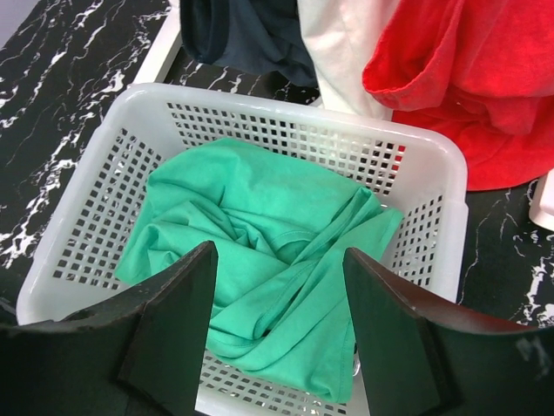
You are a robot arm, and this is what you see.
Looking at this photo, what's the depth of pixel (194,74) (centimetres)? Looks like 48.8 cm.
Determine whether pixel (345,208) or pixel (193,126) is closer to the camera. The closer one is pixel (345,208).
Tell me the distance from the viewpoint to pixel (138,315). I need it in centimetres. I'd estimate 7.6 cm.
the depth at pixel (177,353) (centimetres)? It's 9.8 cm away.
Is it the case that pixel (378,105) lies farther from the camera than pixel (515,348)? Return a boolean. True
Straight-line distance, pixel (194,74) to pixel (193,126) (centimetres)? Looks like 14.7 cm.
Say how far pixel (345,208) is from pixel (378,105). I need it in centimetres. I get 10.2 cm.
